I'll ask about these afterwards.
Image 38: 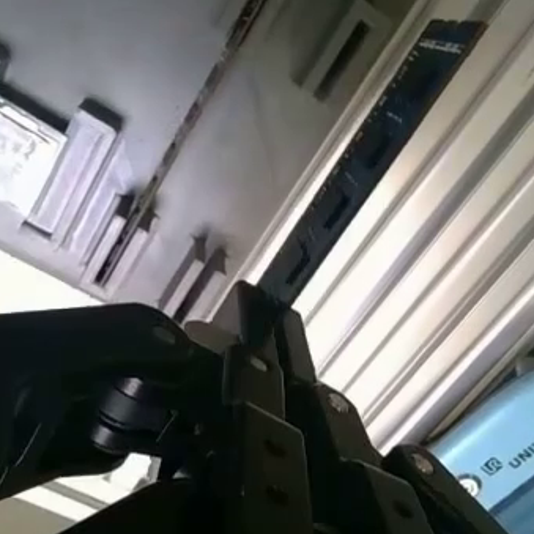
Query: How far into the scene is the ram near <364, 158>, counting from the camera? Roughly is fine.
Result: 137 mm
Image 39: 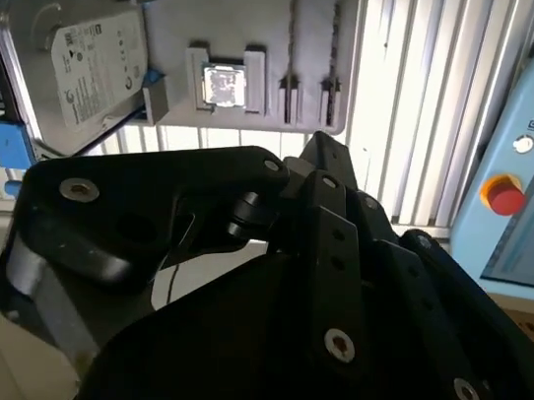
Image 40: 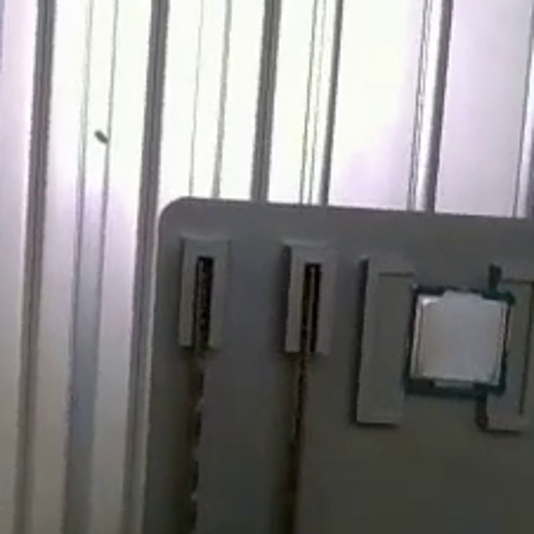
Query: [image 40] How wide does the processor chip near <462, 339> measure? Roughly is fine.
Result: 33 mm
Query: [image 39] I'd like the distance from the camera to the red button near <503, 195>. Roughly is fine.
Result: 336 mm
